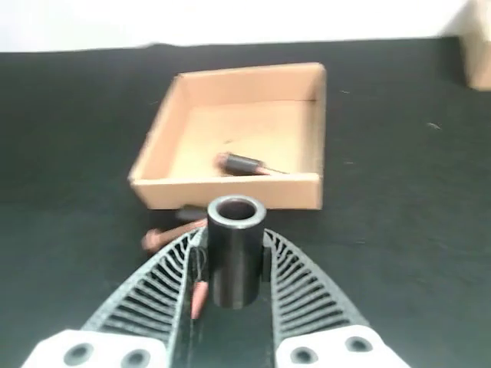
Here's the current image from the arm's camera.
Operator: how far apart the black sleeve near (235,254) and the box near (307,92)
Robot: approximately 296 mm
